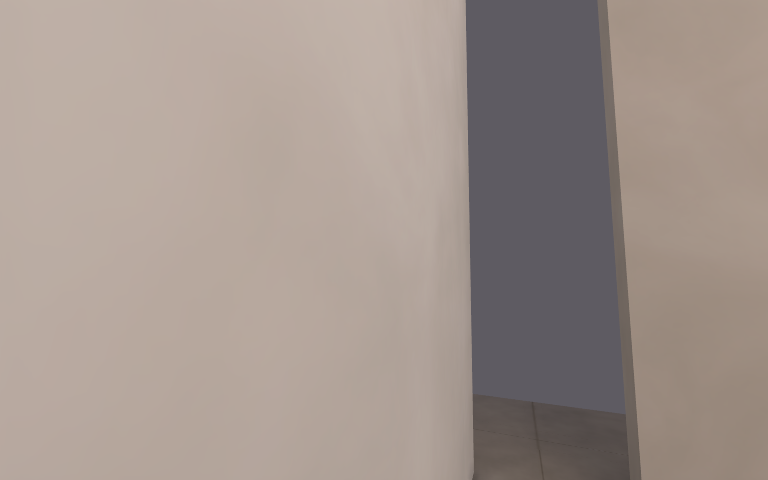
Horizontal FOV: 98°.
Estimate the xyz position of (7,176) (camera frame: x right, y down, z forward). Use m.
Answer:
(-0.079, -0.013, 0.070)

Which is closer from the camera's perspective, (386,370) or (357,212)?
(357,212)

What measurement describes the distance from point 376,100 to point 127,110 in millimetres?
200

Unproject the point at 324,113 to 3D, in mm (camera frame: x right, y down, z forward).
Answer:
(-34, -73, 191)

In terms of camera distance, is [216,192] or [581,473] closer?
[216,192]

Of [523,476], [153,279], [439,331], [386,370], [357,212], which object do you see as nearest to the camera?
[153,279]

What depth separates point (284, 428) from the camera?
150 mm

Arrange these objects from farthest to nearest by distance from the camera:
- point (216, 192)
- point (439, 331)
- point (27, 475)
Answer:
point (439, 331), point (216, 192), point (27, 475)

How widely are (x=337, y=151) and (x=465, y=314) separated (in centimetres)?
56.3

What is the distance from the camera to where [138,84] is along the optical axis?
0.10 metres

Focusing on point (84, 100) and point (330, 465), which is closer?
point (84, 100)

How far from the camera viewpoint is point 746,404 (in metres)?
0.53

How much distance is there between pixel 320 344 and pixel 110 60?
0.14 meters

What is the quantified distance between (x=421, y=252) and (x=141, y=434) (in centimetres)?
30.9

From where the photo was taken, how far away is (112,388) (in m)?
0.09

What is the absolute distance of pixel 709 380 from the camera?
554mm

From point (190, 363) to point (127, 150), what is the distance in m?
0.07

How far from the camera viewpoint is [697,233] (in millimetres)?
582

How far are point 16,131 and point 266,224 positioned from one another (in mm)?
79

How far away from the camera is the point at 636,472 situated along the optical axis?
59.6 centimetres

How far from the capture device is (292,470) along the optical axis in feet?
0.51

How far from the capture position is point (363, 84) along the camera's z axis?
243mm

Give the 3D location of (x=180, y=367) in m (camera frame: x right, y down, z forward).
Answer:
(-0.064, 0.040, 0.105)
